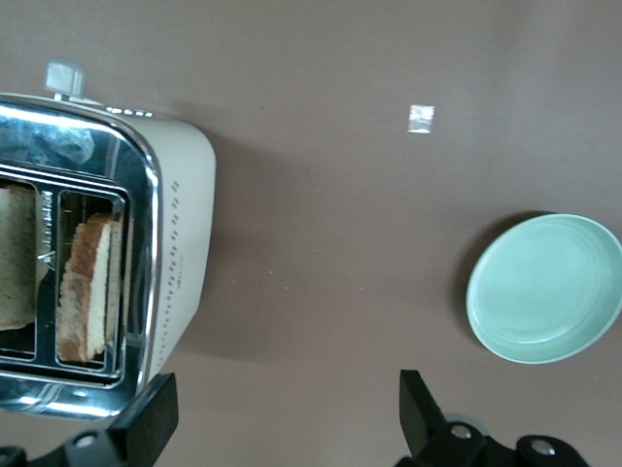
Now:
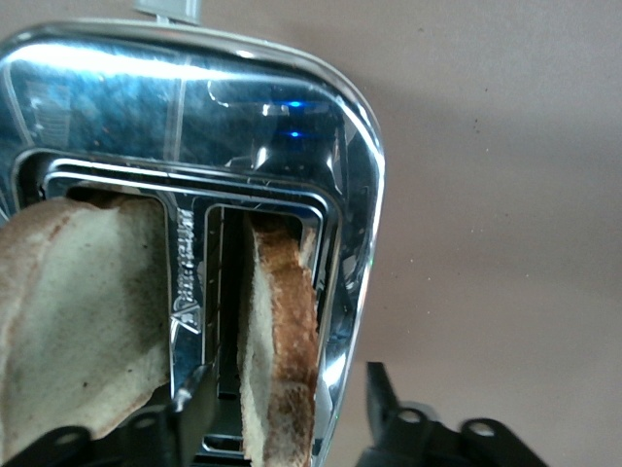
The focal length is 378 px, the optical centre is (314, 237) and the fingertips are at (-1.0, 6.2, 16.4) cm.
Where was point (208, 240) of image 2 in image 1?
[63, 212]
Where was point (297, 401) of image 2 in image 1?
[79, 284]
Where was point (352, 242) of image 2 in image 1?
[140, 215]
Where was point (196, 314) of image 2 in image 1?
[53, 258]
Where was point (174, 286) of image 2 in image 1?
[40, 239]
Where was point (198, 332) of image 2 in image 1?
[54, 269]
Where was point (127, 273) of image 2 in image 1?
[13, 231]
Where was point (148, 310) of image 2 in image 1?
[29, 262]
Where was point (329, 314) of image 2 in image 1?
[131, 258]
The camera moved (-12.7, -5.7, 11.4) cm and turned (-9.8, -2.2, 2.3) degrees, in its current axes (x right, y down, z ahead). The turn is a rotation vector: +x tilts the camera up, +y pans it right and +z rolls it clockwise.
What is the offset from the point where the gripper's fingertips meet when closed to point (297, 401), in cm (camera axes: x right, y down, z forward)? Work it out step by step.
Same point in image 1: (79, 284)
Lens distortion: small
Corrected for the turn = (79, 284) rotated by (9.8, 2.2, -2.3) degrees = (101, 228)
Parallax in x = 101 − 297 = -196 px
Pixels from centre = 101 − 314 = -213 px
Depth = (focal length × move right − pixels from centre × move ahead) ÷ parallax = (378 × (-12.7) − (-213) × 11.4) ÷ (-196) = (-4800.6 − (-2428.2)) ÷ (-196) = -2372.4 ÷ (-196) = 12.1 cm
Right of the camera = (x − centre x) × depth ÷ focal length = (297 − 314) × 12.1 ÷ 378 = -0.5 cm
Down from the camera = (y − centre y) × depth ÷ focal length = (401 − 237) × 12.1 ÷ 378 = 5.2 cm
Offset = (right, down, depth) − fingertips = (-0.5, 5.2, 12.1) − (-1.0, 6.2, 16.4) = (0.5, -1.0, -4.3) cm
Would closing now pinch that exact spot? maybe
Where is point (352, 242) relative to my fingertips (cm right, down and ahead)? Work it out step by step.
Same point in image 1: (140, 215)
Lens distortion: small
Corrected for the turn = (140, 215) rotated by (9.8, 2.2, -2.3) degrees = (151, 157)
Parallax in x = 151 − 352 = -201 px
Pixels from centre = 151 − 314 = -163 px
Depth = (focal length × move right − pixels from centre × move ahead) ÷ parallax = (378 × (-12.7) − (-163) × 11.4) ÷ (-201) = (-4800.6 − (-1858.2)) ÷ (-201) = -2942.4 ÷ (-201) = 14.6 cm
Right of the camera = (x − centre x) × depth ÷ focal length = (352 − 314) × 14.6 ÷ 378 = 1.5 cm
Down from the camera = (y − centre y) × depth ÷ focal length = (242 − 237) × 14.6 ÷ 378 = 0.2 cm
Offset = (right, down, depth) − fingertips = (1.5, 0.2, 14.6) − (-1.0, 6.2, 16.4) = (2.5, -6.0, -1.8) cm
Would closing now pinch that exact spot? no
